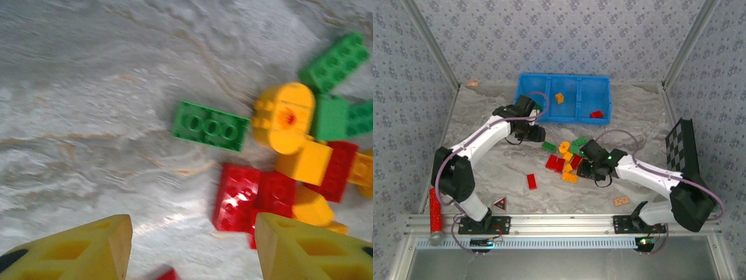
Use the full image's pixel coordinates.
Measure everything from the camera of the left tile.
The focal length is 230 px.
camera-nearest of the surface at (x=106, y=245) and the surface at (x=322, y=25): the surface at (x=106, y=245)
depth of the green brick at (x=210, y=125): 8 inches
more distant: the surface at (x=130, y=105) or the surface at (x=27, y=270): the surface at (x=130, y=105)
